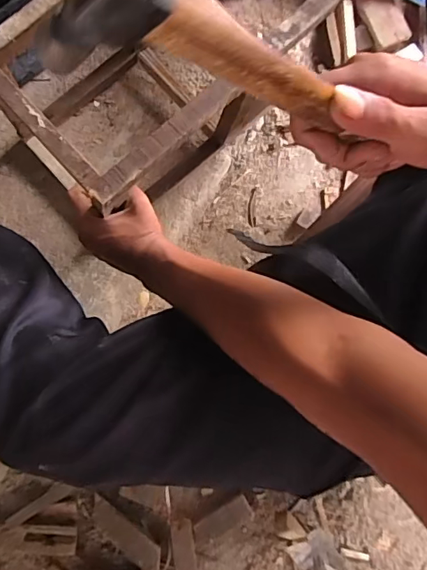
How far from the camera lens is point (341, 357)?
0.31m

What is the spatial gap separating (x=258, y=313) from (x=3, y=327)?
24.6 centimetres

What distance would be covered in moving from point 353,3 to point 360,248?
54.8 centimetres

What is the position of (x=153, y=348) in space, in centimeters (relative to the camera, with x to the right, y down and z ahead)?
(-5.5, 4.9, 41.5)

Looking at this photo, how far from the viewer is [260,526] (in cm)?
70.9

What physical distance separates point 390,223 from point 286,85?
0.795 feet

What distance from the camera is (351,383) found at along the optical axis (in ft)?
0.97

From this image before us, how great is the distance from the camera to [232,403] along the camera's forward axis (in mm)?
388

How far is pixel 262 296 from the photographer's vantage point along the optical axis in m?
0.38

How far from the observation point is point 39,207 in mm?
650

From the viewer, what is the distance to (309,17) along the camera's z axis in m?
0.47

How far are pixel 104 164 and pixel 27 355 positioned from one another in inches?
14.22

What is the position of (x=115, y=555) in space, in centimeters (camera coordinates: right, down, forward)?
(-13.7, 34.0, 66.5)

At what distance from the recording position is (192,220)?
71.7 cm

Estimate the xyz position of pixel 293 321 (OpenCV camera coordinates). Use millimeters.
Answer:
(51, 20, 350)

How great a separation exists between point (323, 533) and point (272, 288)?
455 mm

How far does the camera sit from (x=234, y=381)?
395mm
